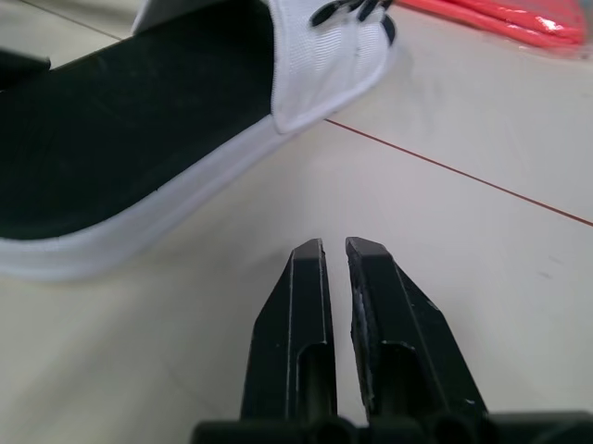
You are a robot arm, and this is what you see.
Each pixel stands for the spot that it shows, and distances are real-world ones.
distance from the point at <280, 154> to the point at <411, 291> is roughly 0.113m
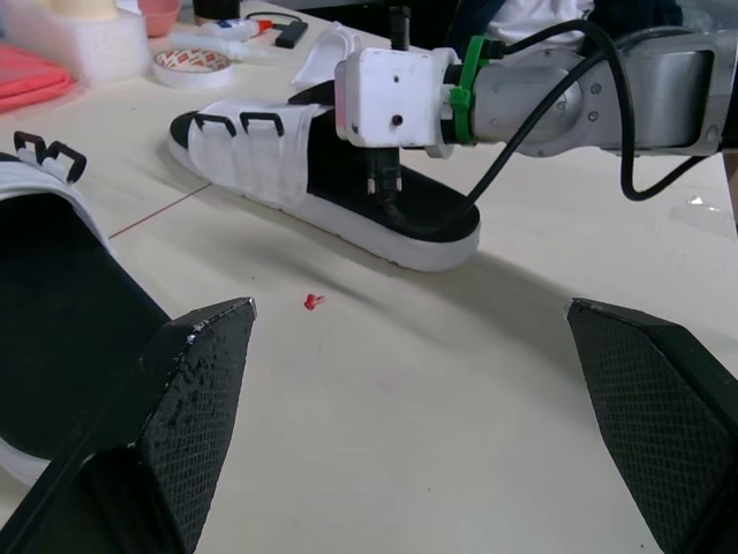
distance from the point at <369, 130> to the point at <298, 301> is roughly 0.101m
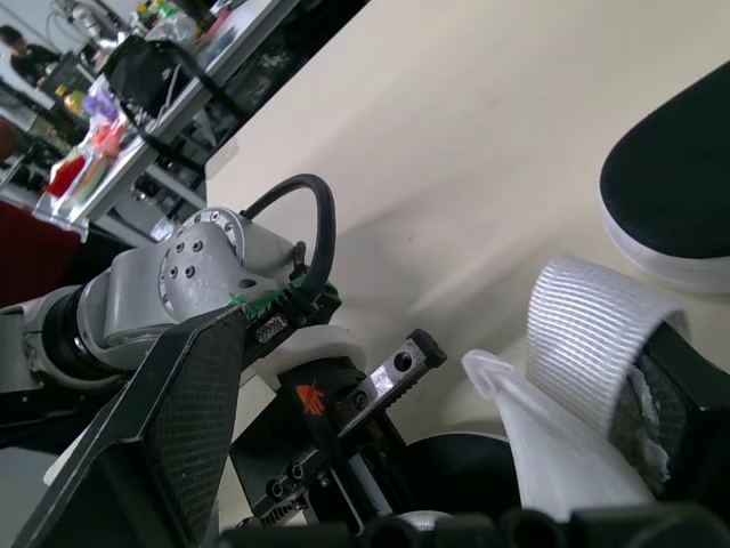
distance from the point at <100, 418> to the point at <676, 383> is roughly 0.082m
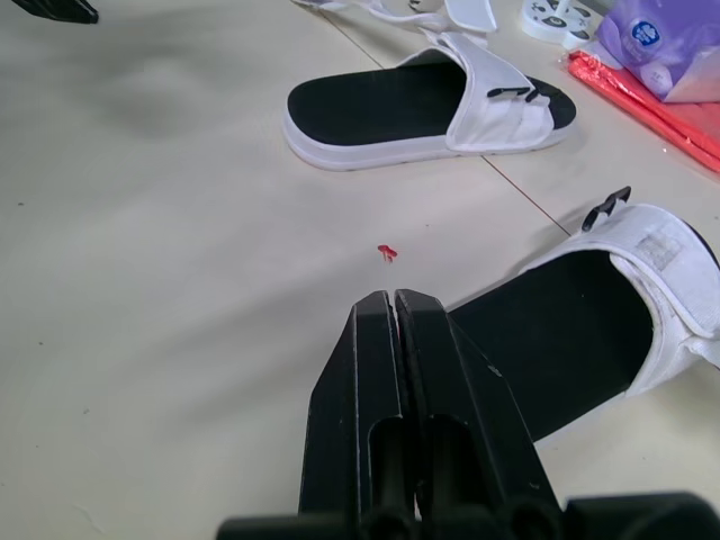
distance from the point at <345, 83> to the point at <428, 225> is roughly 0.131m
